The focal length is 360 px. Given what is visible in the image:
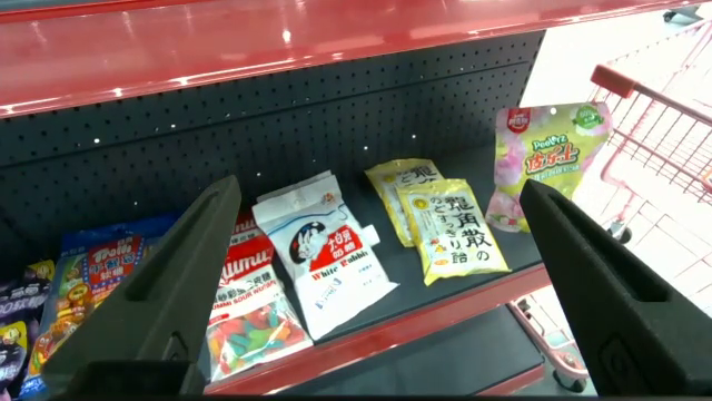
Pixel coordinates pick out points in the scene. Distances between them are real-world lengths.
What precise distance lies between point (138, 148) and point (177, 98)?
9.5 centimetres

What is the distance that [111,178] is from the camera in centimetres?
52.4

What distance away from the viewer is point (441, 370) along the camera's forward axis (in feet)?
2.73

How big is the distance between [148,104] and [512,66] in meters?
0.60

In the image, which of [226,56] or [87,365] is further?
[226,56]

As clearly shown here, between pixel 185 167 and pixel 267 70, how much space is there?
432 millimetres

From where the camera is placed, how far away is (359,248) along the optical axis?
530 millimetres

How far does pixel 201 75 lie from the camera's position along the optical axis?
0.569 ft

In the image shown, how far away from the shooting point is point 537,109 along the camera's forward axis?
51.5 centimetres

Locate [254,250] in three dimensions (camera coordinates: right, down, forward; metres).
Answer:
(-0.144, 0.057, 0.515)

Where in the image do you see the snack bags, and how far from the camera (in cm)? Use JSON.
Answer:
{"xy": [323, 267], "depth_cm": 50.8}

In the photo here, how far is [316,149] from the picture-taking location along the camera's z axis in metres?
0.62

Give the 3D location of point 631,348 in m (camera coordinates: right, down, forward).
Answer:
(0.059, 0.029, 0.077)

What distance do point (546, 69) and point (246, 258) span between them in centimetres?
65.2

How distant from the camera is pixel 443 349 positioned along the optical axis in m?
0.86

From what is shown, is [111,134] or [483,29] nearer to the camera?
[483,29]

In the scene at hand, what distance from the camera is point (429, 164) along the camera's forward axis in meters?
0.69

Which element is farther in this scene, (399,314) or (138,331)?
(399,314)
